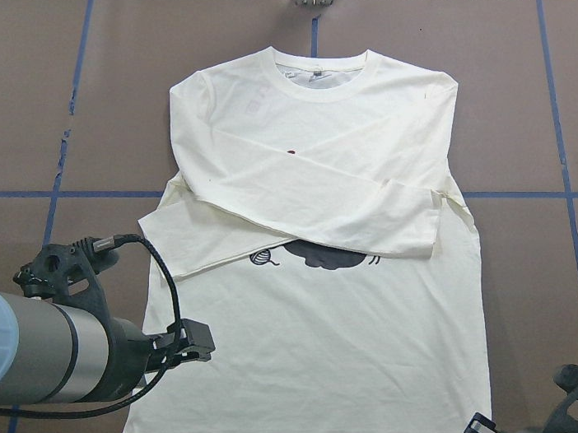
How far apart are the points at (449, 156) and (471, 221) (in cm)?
11.5
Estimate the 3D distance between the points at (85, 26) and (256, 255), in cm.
54.1
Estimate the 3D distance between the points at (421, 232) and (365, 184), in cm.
11.7
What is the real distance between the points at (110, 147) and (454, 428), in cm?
67.7
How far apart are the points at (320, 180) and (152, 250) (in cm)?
27.6
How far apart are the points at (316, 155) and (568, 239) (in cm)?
41.0
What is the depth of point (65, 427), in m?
0.767
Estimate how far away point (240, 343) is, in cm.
81.2
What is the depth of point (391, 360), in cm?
80.5
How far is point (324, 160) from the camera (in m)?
0.916
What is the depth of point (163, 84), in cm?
97.4
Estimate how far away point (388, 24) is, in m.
1.023
